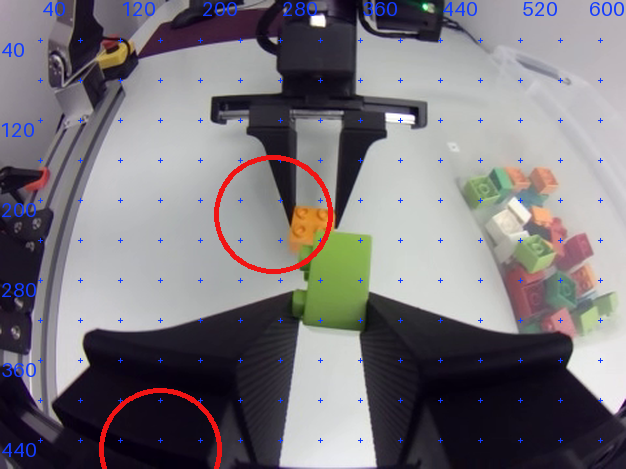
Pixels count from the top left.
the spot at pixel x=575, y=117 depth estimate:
23.9 cm.
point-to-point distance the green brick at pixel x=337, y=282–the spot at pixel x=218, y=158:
28.6 cm.
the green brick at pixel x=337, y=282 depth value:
9.3 cm.
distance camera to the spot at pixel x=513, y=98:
19.6 cm.
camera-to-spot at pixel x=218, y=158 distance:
33.1 cm.
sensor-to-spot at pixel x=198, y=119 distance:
36.8 cm.
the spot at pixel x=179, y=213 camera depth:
28.9 cm.
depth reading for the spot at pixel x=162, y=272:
25.4 cm.
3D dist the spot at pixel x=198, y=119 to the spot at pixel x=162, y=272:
22.6 cm.
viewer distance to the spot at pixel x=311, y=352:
22.8 cm.
